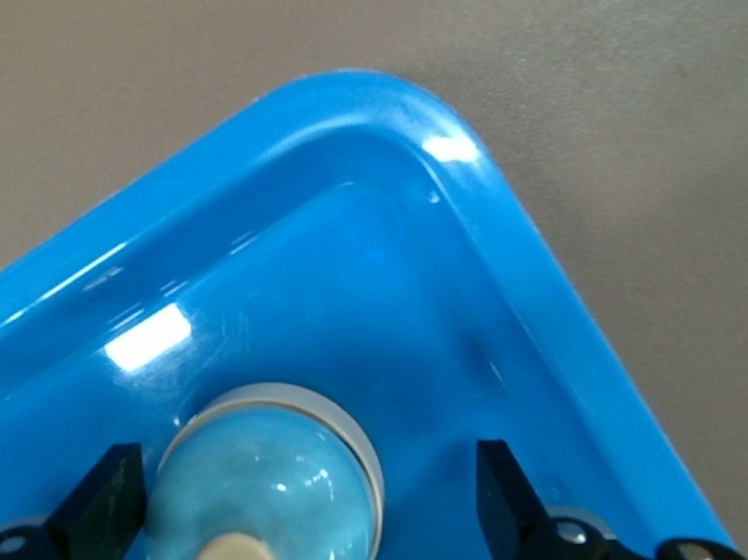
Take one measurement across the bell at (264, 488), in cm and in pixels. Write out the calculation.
True span ≈ 6.0 cm
Endpoints: (153, 488), (383, 488)
Span in pixels = 383 - 153 = 230 px
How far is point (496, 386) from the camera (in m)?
0.160
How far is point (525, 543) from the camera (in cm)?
10.3
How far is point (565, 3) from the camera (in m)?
0.158
